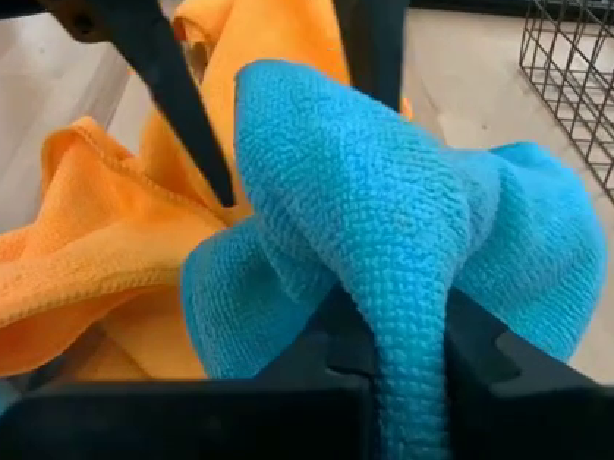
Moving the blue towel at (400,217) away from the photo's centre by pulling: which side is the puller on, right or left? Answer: right
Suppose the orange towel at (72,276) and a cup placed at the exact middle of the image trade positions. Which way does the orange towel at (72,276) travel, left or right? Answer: right
